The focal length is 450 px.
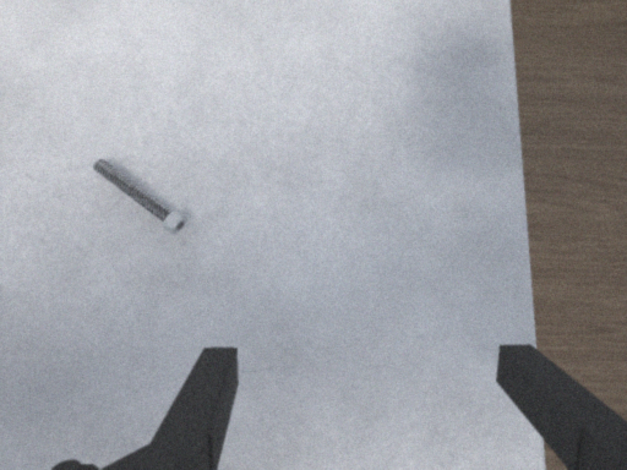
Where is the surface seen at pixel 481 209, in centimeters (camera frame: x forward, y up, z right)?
(18.7, 1.1, 7.1)

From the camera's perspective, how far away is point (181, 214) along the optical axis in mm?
176

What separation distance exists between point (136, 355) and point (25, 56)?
0.141 meters

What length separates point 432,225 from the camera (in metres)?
0.185

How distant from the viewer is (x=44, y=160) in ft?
0.616

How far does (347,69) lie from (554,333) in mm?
1033

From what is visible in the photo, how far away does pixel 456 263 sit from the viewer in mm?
182

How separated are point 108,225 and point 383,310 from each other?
117 mm

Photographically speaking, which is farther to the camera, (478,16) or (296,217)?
(478,16)

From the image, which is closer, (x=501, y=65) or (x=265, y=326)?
(x=265, y=326)

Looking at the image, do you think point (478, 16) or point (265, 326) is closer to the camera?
point (265, 326)

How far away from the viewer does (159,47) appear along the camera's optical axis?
200 millimetres

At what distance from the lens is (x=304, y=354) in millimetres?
173

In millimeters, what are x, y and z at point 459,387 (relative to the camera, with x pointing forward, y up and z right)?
(172, -59, 56)

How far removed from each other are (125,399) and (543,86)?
1.279 m

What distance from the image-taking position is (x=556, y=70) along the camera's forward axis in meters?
1.172

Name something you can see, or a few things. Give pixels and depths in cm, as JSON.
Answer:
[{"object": "bolt", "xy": [142, 197], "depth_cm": 17.8}]

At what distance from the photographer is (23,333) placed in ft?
0.567
